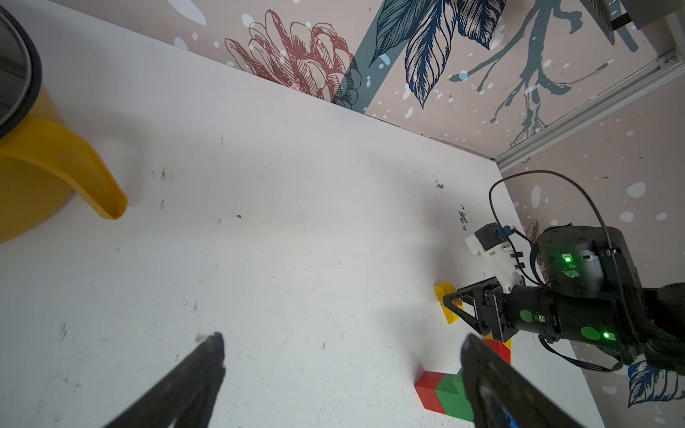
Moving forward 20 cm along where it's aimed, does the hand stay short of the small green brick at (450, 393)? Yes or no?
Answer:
No.
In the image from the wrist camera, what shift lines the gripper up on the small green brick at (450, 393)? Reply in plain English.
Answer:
That's 13.6 cm right and 23.6 cm down.
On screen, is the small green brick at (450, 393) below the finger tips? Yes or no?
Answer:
Yes.
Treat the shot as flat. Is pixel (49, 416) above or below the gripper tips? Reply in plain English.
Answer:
In the shot, pixel (49, 416) is below the gripper tips.
